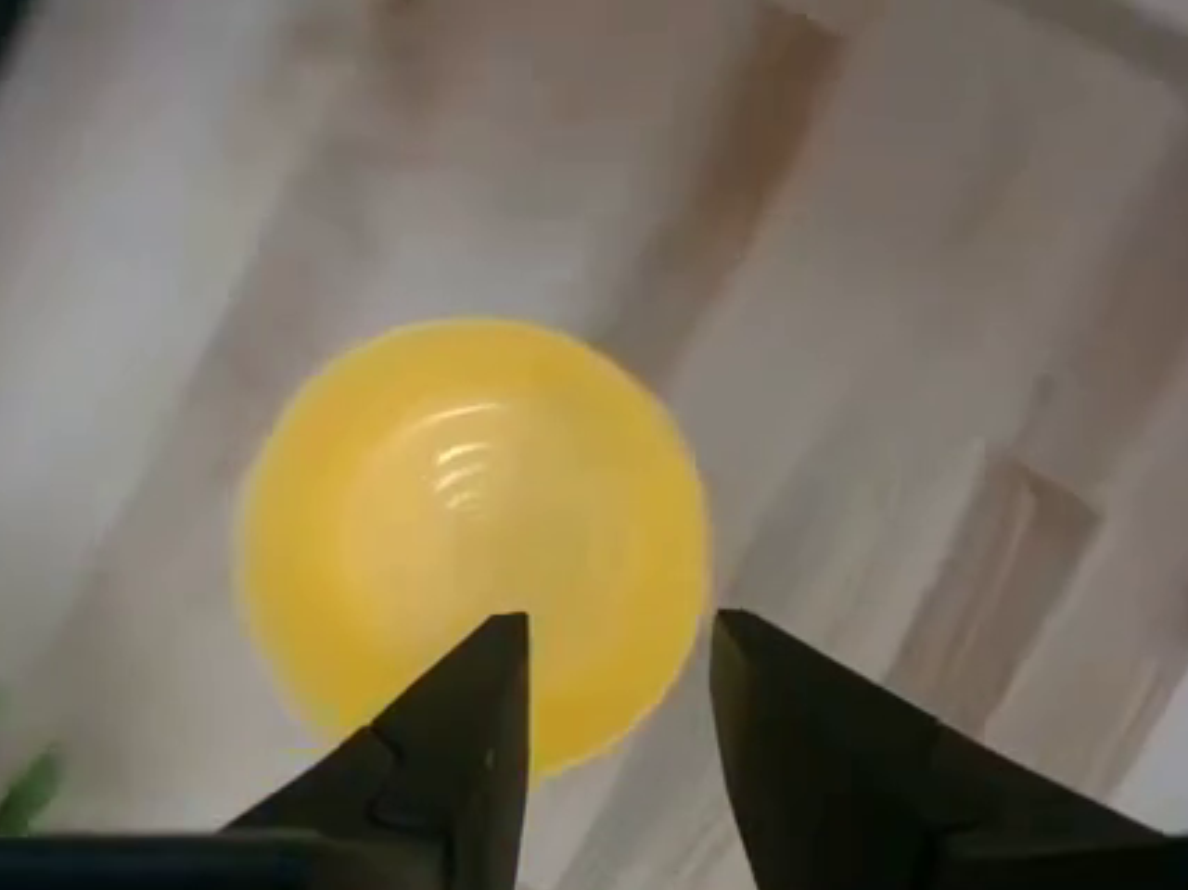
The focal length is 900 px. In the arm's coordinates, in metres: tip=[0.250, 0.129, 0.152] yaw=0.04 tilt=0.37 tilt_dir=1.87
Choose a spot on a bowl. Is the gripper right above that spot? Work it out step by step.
Bowl: pixel (471, 535)
Where the gripper would land: (635, 574)
Gap right in the image: about -0.047 m
Gap up in the image: about 0.011 m
Image right, in the arm's axes = (cos(yaw), sin(yaw)) = (cos(0.04), sin(0.04)) = (0.999, 0.040)
Image up, in the arm's axes = (-sin(yaw), cos(yaw)) = (-0.040, 0.999)
Move = gap right * image right + gap up * image up = -0.047 * (0.999, 0.040) + 0.011 * (-0.040, 0.999) = (-0.047, 0.009) m
Goal = tip + move = (0.250, 0.129) + (-0.047, 0.009) = (0.203, 0.138) m
Distance to move = sqrt((-0.047)^2 + 0.009^2) = 0.048 m
Lined up (within 0.02 m)? 0.048 >= 0.02, so no
